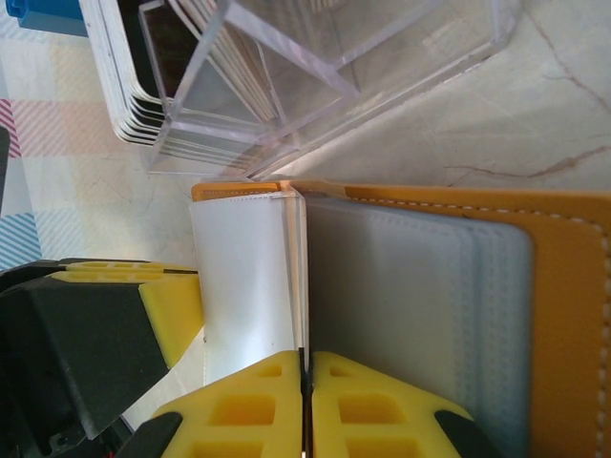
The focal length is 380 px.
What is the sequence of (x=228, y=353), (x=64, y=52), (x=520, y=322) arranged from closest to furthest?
1. (x=520, y=322)
2. (x=228, y=353)
3. (x=64, y=52)

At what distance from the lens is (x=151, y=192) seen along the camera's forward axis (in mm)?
214

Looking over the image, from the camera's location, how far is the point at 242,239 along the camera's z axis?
13.0 centimetres

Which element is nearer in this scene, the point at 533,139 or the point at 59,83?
the point at 533,139

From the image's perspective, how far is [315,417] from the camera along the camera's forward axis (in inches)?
2.43

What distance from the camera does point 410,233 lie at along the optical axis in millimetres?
75

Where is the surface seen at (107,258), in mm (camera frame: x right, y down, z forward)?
(-159, 23, 307)

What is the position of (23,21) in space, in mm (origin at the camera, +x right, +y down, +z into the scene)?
(-152, -115, 204)

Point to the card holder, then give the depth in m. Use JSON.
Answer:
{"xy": [564, 286], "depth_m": 0.057}

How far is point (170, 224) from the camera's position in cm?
20.4

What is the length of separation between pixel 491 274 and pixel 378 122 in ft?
0.167

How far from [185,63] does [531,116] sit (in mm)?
69

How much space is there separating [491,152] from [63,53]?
1.099ft

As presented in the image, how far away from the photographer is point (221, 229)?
5.47 inches

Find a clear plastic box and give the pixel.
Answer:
(315,58)

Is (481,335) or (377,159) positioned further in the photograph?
(377,159)

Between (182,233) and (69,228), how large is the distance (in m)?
0.273

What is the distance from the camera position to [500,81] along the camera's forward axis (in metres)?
0.075

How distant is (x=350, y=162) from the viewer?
0.106 meters
